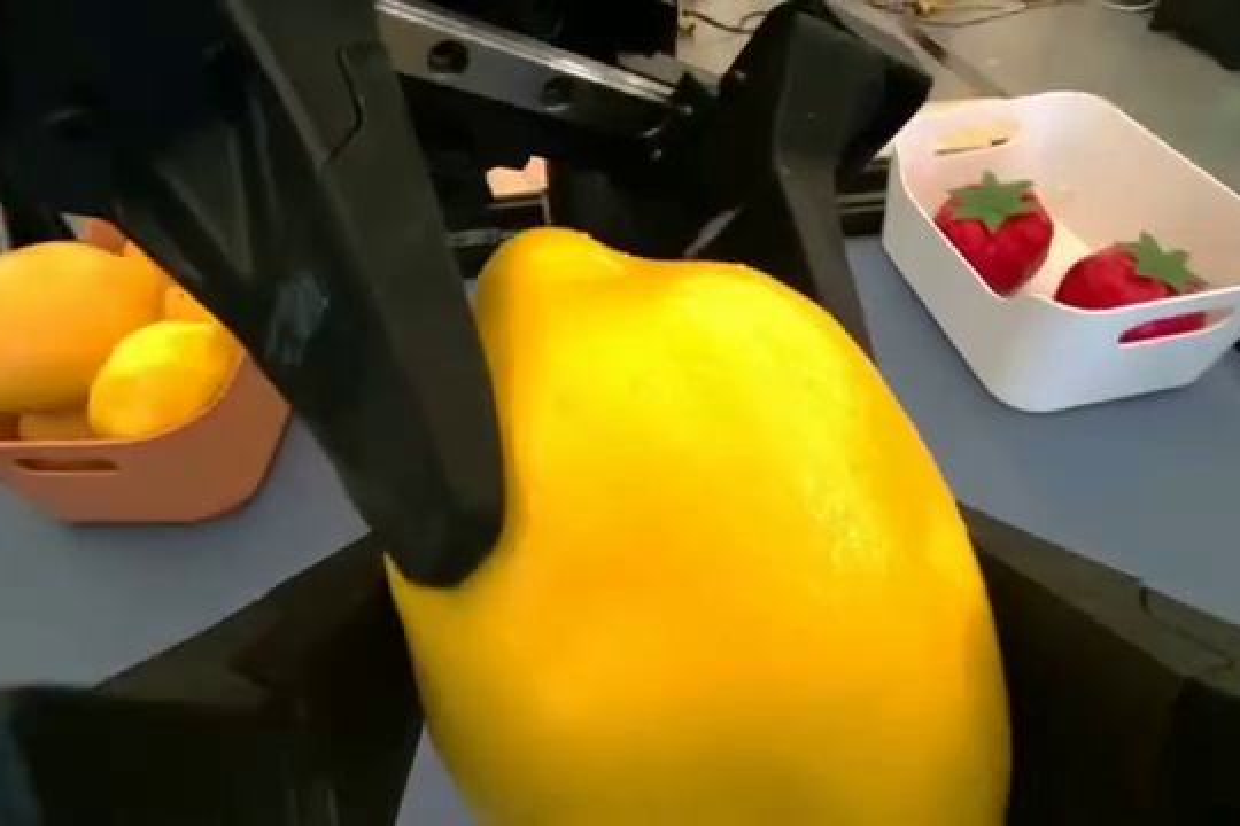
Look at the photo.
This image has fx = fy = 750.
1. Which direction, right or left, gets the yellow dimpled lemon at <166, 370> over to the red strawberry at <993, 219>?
right
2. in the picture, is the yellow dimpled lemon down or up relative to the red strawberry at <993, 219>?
down
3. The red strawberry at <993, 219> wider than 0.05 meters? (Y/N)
Y
